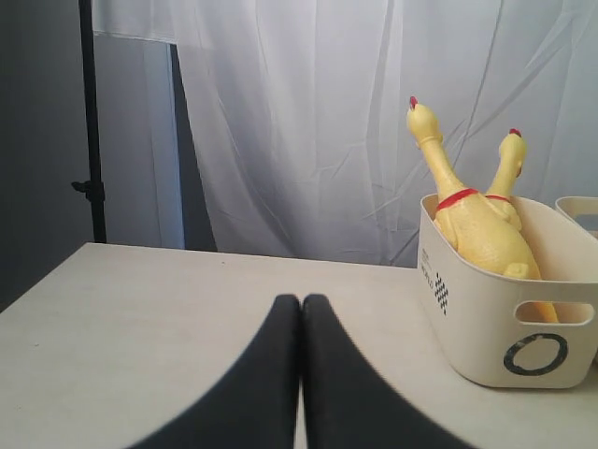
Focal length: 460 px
Length of the straight line joining the black stand pole near x=91, y=121 and the surface at x=84, y=281?
[1] 15.8 centimetres
[2] 28.8 centimetres
[3] 4.8 centimetres
[4] 8.7 centimetres
Answer: [2] 28.8 centimetres
Let me know the depth of the black stand pole near x=91, y=121.
[1] 41.6 centimetres
[2] 155.7 centimetres
[3] 80.4 centimetres
[4] 21.5 centimetres
Answer: [3] 80.4 centimetres
Depth estimate for the surface at x=233, y=137, please.
[1] 22.0 centimetres
[2] 10.6 centimetres
[3] 94.6 centimetres
[4] 45.6 centimetres
Answer: [3] 94.6 centimetres
Say the depth of the surface at x=135, y=77.
[1] 195.5 centimetres
[2] 375.5 centimetres
[3] 53.0 centimetres
[4] 101.7 centimetres
Answer: [4] 101.7 centimetres
